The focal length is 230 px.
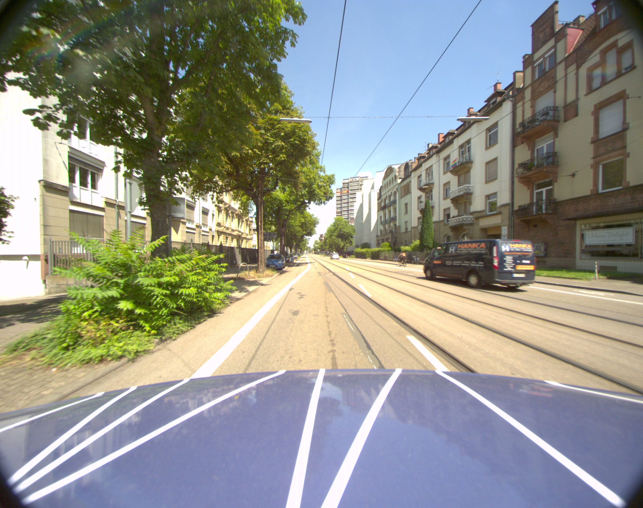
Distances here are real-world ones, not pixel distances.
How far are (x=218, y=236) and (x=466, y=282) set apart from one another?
31955 millimetres

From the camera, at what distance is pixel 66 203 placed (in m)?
12.2

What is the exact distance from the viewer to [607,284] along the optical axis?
959 cm

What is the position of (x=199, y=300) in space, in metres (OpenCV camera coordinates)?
(-2.81, 0.98, 5.13)

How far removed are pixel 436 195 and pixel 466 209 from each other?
675 cm

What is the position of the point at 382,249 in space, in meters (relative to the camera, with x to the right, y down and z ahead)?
(10.53, -1.17, 39.99)

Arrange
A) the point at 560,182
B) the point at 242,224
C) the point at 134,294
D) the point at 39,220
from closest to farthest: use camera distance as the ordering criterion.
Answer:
the point at 134,294 < the point at 39,220 < the point at 560,182 < the point at 242,224

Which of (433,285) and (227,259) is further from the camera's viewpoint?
(227,259)

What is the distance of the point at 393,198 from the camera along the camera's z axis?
48.1 m

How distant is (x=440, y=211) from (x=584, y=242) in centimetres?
1738

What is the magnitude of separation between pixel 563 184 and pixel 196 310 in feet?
80.4

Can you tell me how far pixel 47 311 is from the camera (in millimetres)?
5985

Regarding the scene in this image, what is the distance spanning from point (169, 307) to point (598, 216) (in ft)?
77.3

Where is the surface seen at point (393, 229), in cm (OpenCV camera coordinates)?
(1419, -543, 4535)

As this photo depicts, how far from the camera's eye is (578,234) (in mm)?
15734

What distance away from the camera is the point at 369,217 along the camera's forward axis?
7393 centimetres

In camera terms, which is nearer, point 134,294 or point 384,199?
point 134,294

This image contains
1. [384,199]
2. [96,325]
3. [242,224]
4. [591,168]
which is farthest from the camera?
[384,199]

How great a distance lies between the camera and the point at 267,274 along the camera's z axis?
15.0m

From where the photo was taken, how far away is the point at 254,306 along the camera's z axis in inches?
282

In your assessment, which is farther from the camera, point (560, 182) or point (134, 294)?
point (560, 182)

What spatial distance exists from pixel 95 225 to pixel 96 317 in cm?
1487

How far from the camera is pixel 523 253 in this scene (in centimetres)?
714
